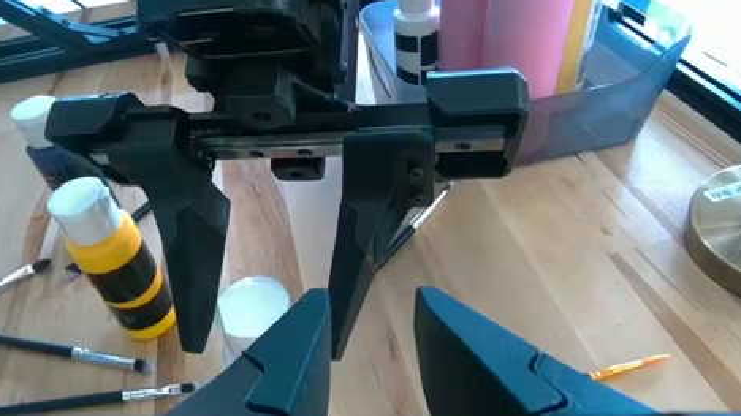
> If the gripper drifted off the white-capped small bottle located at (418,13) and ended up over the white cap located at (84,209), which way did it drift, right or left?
Left
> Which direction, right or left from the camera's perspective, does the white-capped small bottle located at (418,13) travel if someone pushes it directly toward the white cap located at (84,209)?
Left
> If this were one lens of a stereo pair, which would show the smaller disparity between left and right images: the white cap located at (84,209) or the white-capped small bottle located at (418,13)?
The white-capped small bottle
